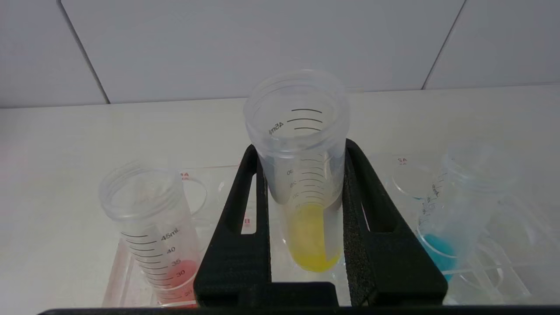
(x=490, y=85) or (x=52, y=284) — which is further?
(x=490, y=85)

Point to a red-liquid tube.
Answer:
[152,227]

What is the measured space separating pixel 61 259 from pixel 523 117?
49.4 centimetres

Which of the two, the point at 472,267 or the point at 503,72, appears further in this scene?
the point at 503,72

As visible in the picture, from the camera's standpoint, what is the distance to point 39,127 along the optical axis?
1.028 feet

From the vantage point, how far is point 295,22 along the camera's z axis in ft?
0.916

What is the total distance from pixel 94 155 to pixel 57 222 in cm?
7.6

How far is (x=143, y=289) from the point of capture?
0.677 ft

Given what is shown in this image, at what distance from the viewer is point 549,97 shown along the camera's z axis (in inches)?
14.17

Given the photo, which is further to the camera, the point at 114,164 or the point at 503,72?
the point at 503,72

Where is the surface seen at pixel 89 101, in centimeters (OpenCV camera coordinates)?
(-22.7, -6.5, 33.8)

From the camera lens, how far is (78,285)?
0.207m

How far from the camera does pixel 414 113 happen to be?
335mm

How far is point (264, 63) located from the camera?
31.2 cm

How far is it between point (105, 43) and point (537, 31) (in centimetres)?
46.3

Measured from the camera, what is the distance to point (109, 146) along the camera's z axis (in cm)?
29.7

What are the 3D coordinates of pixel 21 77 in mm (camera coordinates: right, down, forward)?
(-283, -86, 310)

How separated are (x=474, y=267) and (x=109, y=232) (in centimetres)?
29.6
